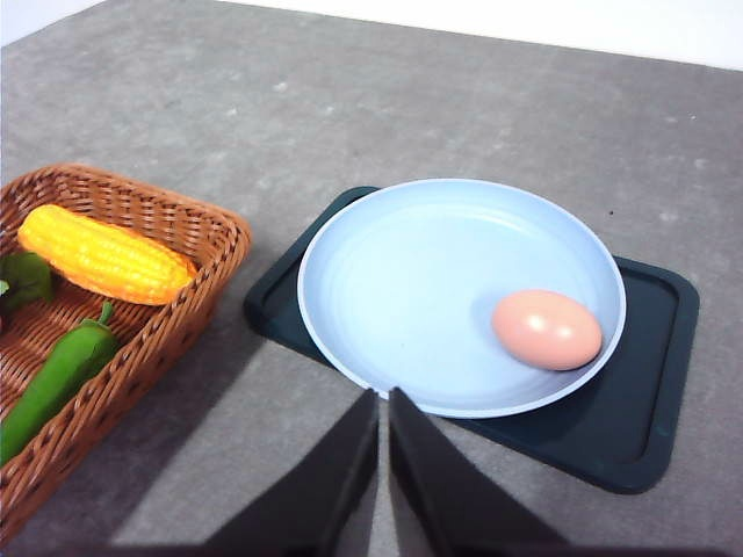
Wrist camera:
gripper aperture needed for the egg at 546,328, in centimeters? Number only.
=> 4.2
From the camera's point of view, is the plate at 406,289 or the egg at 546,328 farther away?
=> plate
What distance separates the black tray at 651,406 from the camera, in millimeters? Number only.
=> 289
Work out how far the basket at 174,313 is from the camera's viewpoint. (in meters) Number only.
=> 0.280
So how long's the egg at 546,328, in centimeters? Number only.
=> 6.0
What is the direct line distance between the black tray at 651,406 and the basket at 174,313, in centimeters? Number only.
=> 26.3
